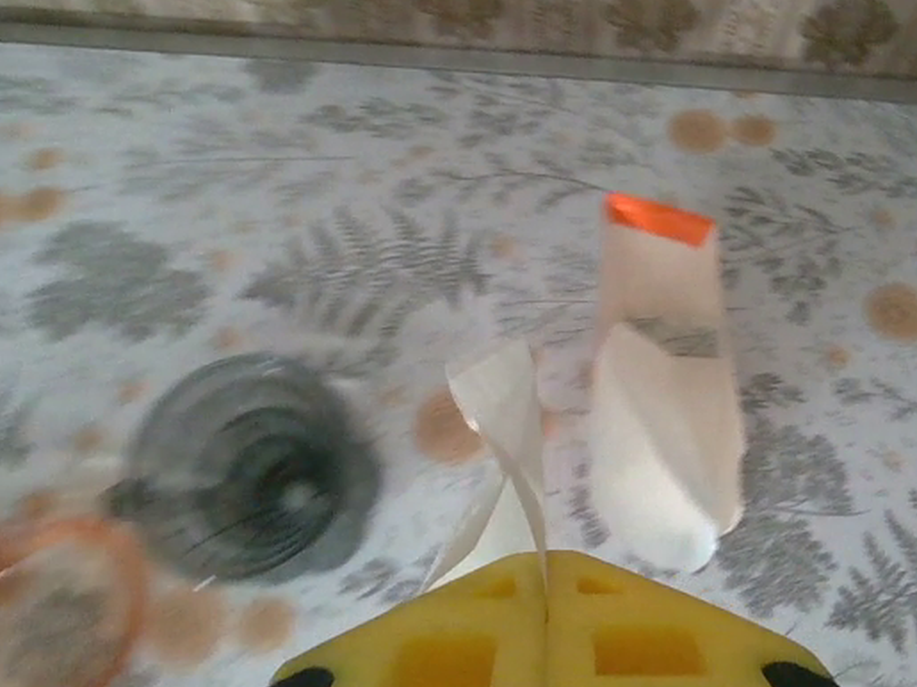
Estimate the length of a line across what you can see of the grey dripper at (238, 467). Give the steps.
Real size ≈ 12.6 cm
Endpoints: (166, 392), (334, 566)
Apparent size = √((334 - 166)² + (566 - 392)²) = 242 px
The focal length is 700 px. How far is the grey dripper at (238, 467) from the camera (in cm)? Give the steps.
Distance = focal length × real size / apparent size = 700 × 12.6 / 242 = 36.4 cm
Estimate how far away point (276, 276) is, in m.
0.448
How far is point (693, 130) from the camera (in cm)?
49.2
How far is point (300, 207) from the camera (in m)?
0.471
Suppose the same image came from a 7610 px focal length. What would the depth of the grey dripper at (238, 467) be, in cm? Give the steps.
Distance = focal length × real size / apparent size = 7610 × 12.6 / 242 = 396.2 cm
